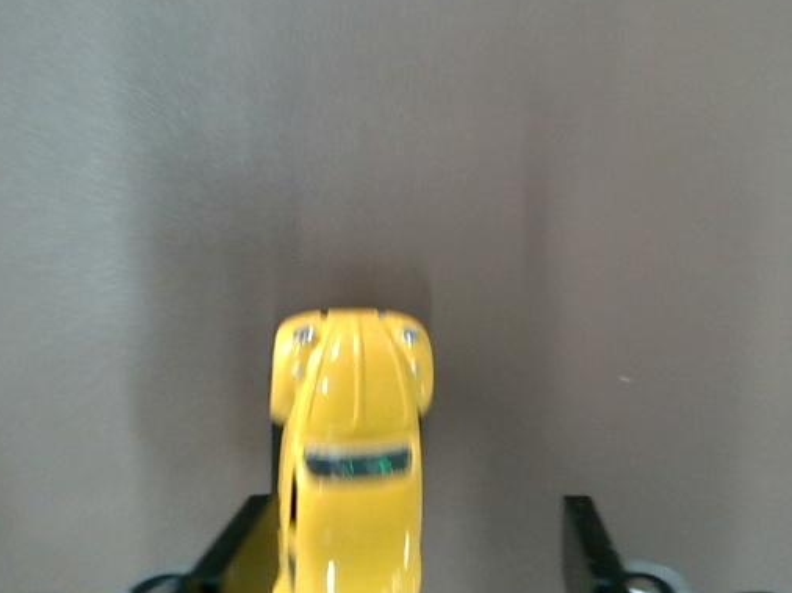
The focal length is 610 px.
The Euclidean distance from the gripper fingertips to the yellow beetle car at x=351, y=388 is 4.2 cm.
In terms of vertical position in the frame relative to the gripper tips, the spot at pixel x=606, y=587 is further down.
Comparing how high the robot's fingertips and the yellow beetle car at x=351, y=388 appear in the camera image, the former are lower.
